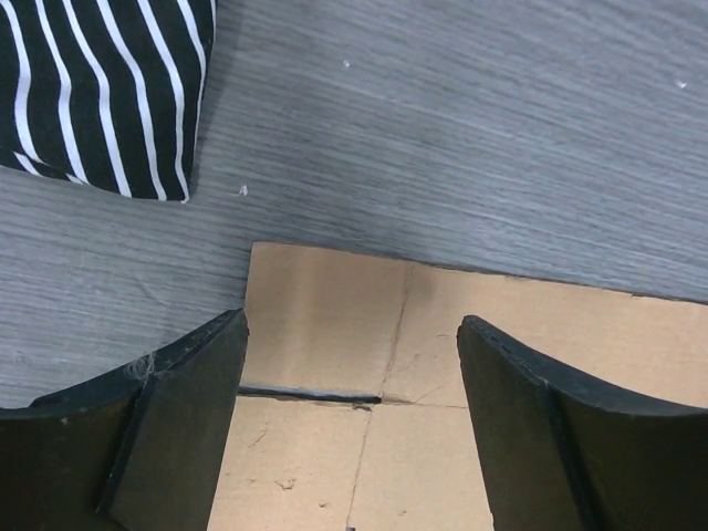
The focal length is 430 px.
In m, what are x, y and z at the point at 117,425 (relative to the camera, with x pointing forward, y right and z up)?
(0.070, -0.039, -0.026)

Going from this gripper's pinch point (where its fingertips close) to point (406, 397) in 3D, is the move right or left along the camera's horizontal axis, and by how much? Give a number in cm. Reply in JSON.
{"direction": "right", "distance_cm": 2.4}

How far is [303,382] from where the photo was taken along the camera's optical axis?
0.167 metres

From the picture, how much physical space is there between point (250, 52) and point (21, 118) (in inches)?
2.60

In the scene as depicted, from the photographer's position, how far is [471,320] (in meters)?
0.135

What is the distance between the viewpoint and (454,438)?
0.188m

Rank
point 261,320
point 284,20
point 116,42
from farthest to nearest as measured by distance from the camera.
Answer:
point 261,320, point 284,20, point 116,42

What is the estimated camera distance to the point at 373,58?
14.3 cm

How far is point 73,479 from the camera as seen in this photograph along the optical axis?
0.061 meters

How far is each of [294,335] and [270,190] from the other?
0.054m

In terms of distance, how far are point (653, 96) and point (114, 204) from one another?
201 millimetres

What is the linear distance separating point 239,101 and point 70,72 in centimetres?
4.6

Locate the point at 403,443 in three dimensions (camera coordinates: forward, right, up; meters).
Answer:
(0.183, 0.021, -0.074)

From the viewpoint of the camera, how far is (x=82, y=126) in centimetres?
10.8

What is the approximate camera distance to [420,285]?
6.56 inches

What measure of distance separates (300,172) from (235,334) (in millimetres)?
58

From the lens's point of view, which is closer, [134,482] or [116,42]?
[134,482]

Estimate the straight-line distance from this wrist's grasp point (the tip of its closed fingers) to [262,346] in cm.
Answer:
3.6

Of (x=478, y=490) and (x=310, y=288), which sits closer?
(x=310, y=288)

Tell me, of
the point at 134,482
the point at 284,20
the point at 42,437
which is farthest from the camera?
the point at 284,20

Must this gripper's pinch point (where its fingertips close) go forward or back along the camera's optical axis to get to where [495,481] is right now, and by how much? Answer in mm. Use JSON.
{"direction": "back", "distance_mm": 39}

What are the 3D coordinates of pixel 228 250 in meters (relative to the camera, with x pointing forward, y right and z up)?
(0.150, -0.044, 0.006)

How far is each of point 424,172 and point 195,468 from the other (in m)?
0.117

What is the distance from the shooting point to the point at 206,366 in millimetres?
110

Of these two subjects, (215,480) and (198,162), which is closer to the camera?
(215,480)

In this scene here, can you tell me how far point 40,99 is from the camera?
107 mm

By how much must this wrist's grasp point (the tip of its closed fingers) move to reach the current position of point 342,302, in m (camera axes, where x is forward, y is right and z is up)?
(0.013, -0.002, 0.004)
